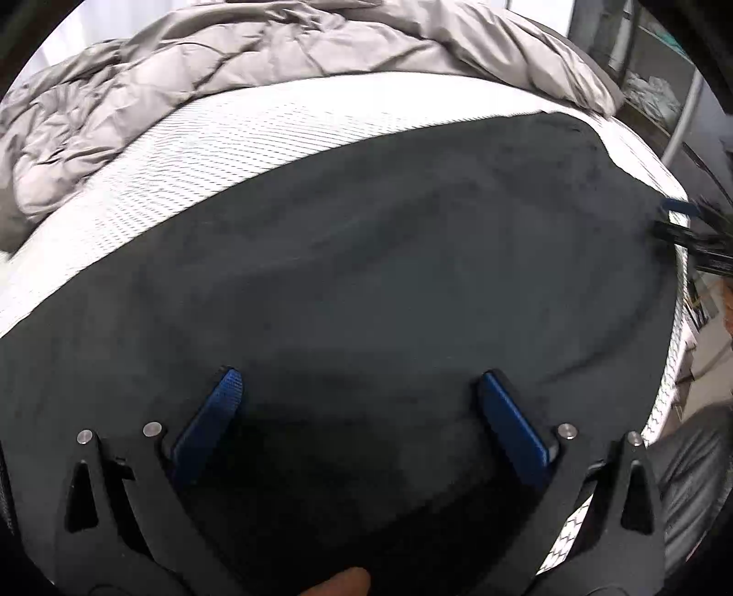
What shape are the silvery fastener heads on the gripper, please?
They are round.
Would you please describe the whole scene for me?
A gripper with two fingers is held over a dark cloth spread across a white, textured mattress. A crumpled grey cover lies along the far side of the mattress. At the right edge, part of another dark device with a blue pad can be seen by the cloth.
Which sits further from the lens, the crumpled grey duvet at <183, 83> or the white honeycomb-patterned mattress at <229, 138>?
crumpled grey duvet
Where along the depth axis is the spot at pixel <330, 212>, counting from the camera, in millimeters? Leave out the unit.
156
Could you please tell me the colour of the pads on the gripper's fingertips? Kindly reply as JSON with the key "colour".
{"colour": "blue"}
